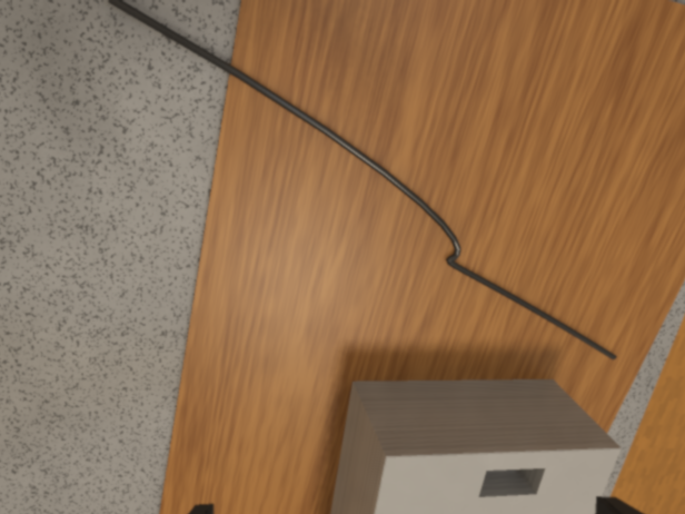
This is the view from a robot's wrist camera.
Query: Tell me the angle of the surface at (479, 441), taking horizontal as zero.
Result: 90°
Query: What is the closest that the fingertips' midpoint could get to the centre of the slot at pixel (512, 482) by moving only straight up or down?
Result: 0.14m
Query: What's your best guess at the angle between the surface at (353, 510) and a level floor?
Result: 90°
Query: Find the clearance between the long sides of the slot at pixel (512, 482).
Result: 0.02m
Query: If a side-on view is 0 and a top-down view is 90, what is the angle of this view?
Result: 63°
